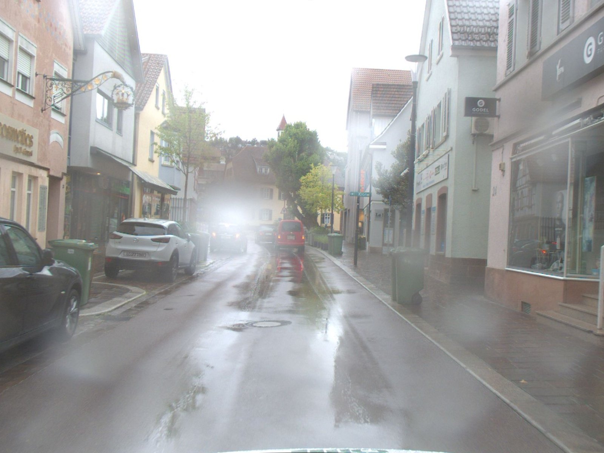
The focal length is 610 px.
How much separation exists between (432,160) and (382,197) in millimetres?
15987

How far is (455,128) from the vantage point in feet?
58.2

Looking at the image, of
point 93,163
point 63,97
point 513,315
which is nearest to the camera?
point 513,315

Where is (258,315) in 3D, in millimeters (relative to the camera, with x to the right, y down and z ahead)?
(-746, 1445, 10354)

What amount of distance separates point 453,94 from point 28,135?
12686mm

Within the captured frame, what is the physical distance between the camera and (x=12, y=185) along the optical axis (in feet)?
57.3

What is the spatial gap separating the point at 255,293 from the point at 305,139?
42.8m

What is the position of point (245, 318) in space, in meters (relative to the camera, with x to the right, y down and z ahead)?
(-0.94, 1.46, 10.19)

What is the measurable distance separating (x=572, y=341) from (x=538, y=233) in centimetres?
481

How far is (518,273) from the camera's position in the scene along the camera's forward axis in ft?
39.1

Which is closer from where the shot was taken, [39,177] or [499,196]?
[499,196]

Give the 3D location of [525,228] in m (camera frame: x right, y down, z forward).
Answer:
(4.58, 0.05, 12.45)

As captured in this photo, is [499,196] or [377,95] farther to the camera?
[377,95]

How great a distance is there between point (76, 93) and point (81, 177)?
3638 mm

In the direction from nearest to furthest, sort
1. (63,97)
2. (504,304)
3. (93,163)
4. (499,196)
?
1. (504,304)
2. (499,196)
3. (63,97)
4. (93,163)

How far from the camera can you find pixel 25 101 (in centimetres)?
1793

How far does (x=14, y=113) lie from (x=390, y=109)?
28797 mm

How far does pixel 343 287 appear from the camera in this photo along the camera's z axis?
50.7 feet

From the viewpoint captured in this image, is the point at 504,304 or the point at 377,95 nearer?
the point at 504,304

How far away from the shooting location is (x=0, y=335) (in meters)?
5.64

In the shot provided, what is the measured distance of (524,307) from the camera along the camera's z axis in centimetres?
1149

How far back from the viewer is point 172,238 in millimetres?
15609

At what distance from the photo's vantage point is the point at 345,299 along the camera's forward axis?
12.8 metres
